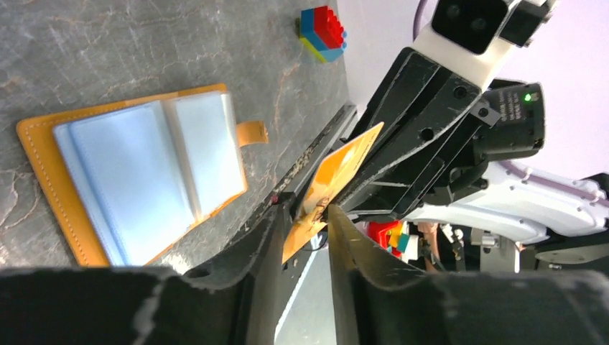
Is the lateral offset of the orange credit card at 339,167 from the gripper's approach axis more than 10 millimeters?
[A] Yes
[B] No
[A]
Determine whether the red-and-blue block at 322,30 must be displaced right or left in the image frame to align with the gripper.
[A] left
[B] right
[A]
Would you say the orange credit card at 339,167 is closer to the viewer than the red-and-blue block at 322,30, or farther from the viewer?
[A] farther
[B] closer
[B]
